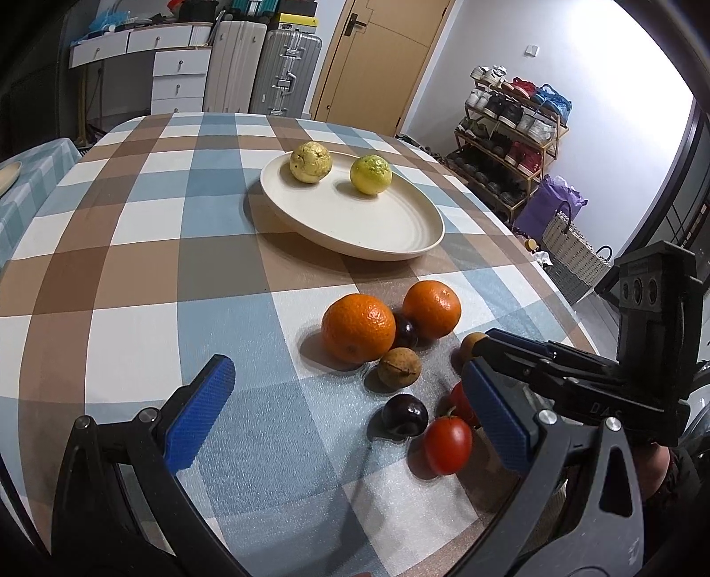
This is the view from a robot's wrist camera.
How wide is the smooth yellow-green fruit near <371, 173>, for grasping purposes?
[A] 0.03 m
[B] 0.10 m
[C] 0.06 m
[C] 0.06 m
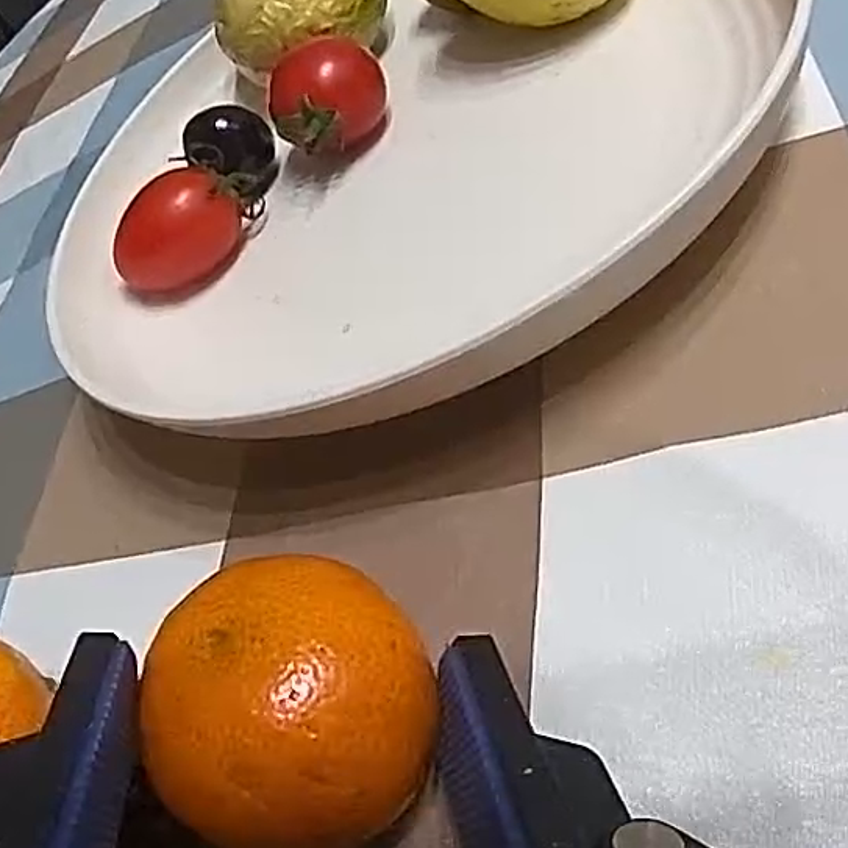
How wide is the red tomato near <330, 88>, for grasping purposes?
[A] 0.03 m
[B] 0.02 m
[A] 0.03 m
